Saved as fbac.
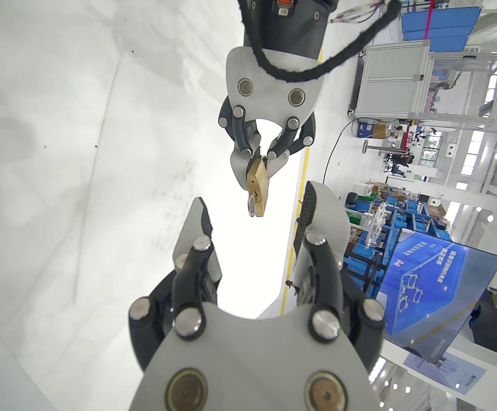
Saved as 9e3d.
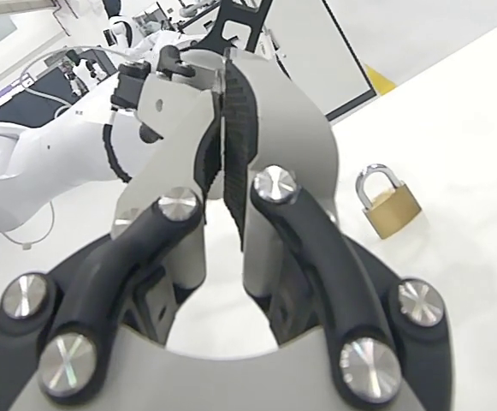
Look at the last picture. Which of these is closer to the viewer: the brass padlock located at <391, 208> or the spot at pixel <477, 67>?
Should be the brass padlock located at <391, 208>.
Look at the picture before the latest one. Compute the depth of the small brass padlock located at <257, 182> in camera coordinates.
The camera is 0.5ft from the small brass padlock located at <257, 182>.
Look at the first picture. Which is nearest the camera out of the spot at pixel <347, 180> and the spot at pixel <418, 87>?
The spot at pixel <418, 87> is the nearer one.
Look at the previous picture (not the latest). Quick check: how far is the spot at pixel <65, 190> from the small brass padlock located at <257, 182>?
Looks like 0.7ft.
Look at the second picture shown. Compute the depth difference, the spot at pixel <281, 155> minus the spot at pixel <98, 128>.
My estimate is -0.9ft.
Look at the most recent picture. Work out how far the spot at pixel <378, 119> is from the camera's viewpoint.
Close to 1.8ft.
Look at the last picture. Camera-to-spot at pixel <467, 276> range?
1.1ft.
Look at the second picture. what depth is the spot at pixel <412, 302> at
That's 0.3ft.
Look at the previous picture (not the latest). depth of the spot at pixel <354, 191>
It's roughly 14.2ft from the lens.
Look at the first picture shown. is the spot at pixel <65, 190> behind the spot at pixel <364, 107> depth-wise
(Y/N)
N
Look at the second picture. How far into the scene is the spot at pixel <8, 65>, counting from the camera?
Maybe 18.7ft.
